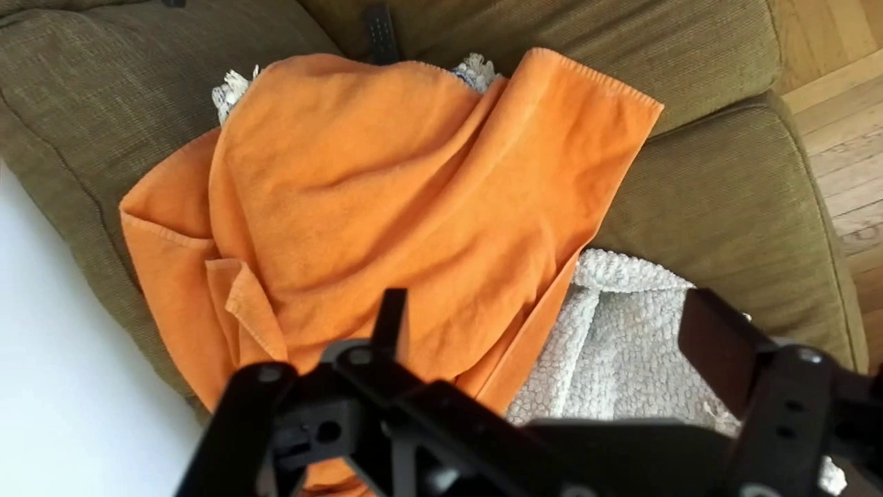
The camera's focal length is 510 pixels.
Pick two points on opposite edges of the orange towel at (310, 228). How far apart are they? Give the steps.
Physical size ~ 64.7 cm
Endpoints: (121, 227), (596, 232)
Size in the image = sqrt((596 - 121)**2 + (232 - 227)**2) = 475 px
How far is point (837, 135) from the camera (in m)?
1.12
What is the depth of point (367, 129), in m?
0.63
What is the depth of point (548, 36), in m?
0.77
